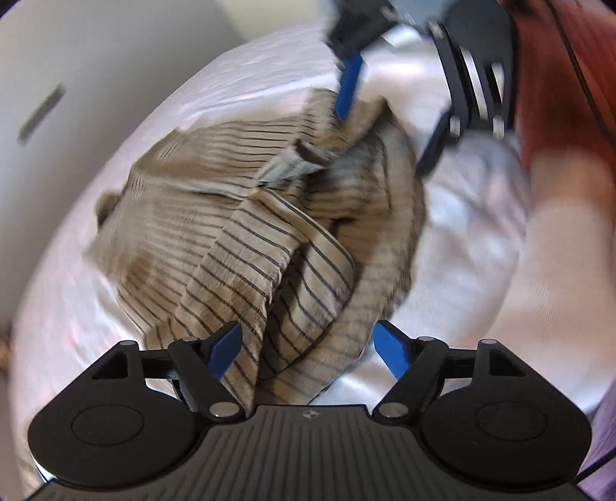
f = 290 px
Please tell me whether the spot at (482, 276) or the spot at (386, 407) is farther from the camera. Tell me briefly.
The spot at (482, 276) is more distant.
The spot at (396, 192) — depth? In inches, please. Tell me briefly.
I'd say 8.5 inches.
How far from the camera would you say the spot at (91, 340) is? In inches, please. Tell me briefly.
12.1 inches, roughly.
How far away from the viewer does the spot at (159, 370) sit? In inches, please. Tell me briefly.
That's 3.2 inches.
